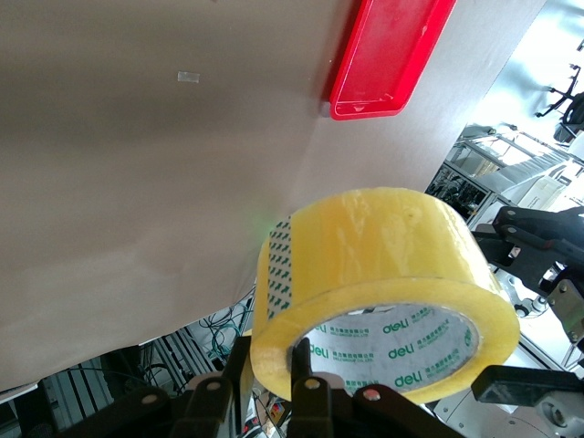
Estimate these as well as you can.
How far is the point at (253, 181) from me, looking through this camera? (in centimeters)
~71.2 centimeters

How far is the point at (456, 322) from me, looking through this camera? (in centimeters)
~15.7 centimeters

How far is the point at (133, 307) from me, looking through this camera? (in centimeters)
~72.4 centimeters

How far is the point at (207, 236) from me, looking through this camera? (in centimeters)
~73.4 centimeters

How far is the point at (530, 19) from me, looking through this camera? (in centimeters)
~104.4 centimeters

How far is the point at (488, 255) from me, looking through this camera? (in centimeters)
~31.2 centimeters

